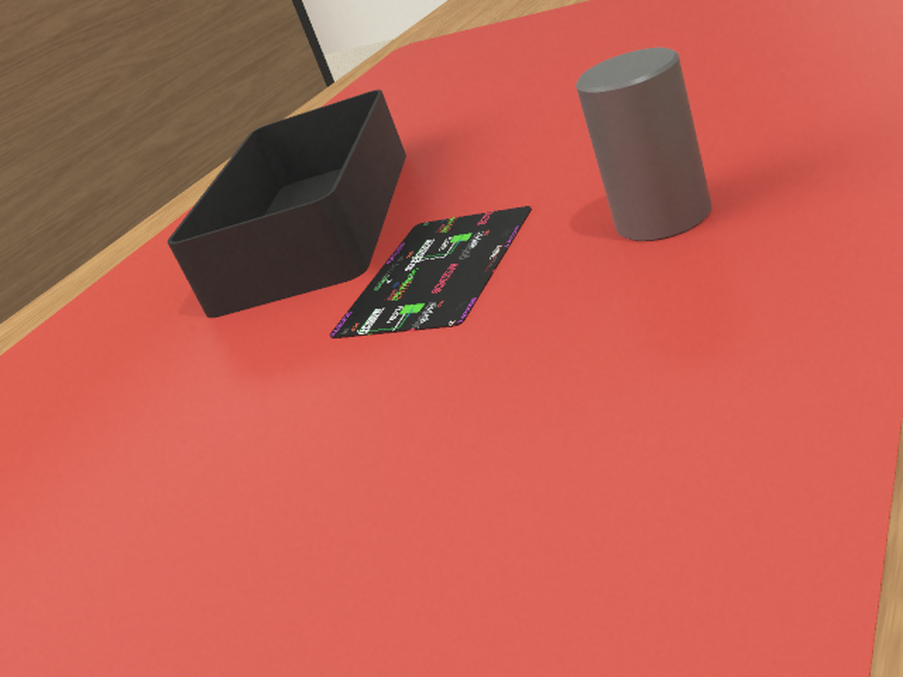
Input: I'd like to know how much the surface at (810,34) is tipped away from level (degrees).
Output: 0°
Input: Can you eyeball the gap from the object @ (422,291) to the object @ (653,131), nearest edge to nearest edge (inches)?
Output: 1.6 inches
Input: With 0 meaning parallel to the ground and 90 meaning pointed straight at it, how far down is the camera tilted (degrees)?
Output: 28°
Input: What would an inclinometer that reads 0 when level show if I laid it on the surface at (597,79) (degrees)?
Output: 0°
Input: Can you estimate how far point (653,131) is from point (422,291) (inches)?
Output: 3.9 inches
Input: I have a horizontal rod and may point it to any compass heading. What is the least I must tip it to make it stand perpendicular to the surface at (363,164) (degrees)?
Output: 0°
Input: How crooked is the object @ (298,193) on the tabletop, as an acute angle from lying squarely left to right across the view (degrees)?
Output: 85°
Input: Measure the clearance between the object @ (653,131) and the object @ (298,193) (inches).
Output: 4.0 inches
